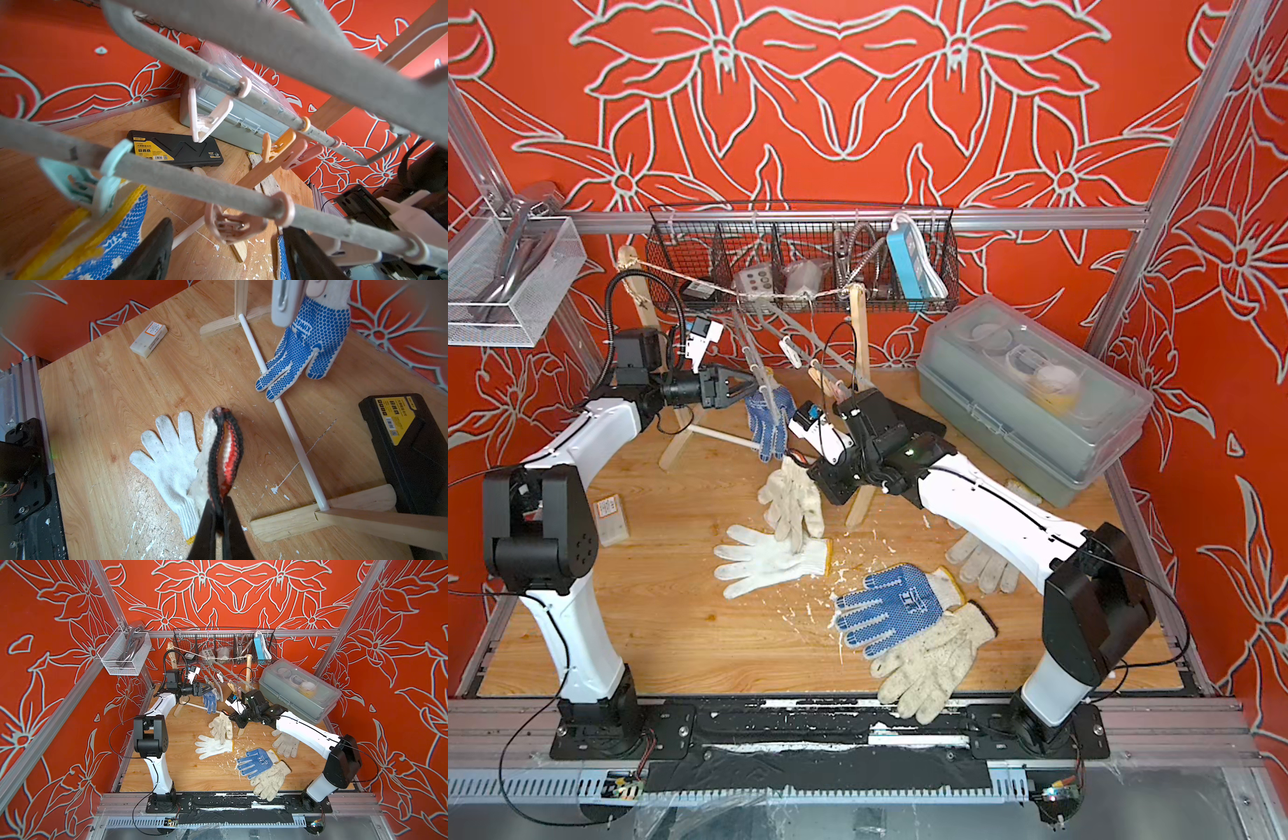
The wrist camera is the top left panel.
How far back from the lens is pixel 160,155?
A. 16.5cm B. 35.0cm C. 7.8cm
B
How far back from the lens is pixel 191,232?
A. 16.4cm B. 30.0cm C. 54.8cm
B
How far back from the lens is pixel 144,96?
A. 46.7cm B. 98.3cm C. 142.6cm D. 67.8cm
A
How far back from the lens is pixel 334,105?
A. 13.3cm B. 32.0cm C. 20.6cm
C
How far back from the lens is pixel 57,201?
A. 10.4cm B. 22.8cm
B
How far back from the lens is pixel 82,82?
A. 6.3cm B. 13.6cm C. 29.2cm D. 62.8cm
C
